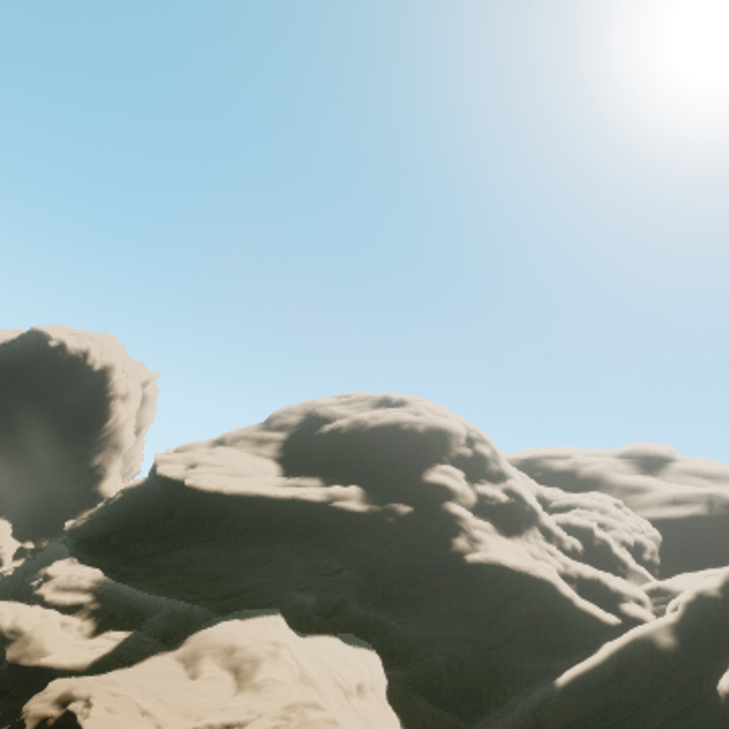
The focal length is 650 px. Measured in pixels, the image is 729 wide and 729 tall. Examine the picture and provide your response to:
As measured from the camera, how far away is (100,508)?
35157mm

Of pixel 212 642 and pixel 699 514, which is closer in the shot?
pixel 212 642

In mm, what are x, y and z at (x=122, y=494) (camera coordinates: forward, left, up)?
(34617, 13417, -7345)

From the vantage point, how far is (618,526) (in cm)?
5634

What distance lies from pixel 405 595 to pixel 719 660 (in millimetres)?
16128

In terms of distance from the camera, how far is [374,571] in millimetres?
37342

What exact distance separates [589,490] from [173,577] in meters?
54.8

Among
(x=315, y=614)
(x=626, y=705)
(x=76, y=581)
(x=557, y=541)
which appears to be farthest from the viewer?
(x=76, y=581)

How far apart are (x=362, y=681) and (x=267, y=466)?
48.2ft

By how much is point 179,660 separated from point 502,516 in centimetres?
2643

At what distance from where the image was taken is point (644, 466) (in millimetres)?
80458

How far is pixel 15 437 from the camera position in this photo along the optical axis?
57683 mm

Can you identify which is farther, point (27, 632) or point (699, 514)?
point (699, 514)

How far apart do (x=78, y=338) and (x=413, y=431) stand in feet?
133

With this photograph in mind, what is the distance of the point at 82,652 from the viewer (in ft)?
151

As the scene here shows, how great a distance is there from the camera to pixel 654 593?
46.9 meters

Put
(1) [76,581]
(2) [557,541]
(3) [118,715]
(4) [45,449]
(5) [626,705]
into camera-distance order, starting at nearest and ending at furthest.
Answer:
(3) [118,715] < (5) [626,705] < (2) [557,541] < (1) [76,581] < (4) [45,449]

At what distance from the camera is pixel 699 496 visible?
66.4 meters

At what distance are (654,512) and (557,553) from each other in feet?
87.8

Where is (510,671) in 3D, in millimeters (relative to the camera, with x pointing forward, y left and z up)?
(41746, -9549, -20433)

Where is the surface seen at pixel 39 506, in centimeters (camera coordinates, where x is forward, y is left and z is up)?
(6676, 3507, -1559)

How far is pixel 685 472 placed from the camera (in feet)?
256
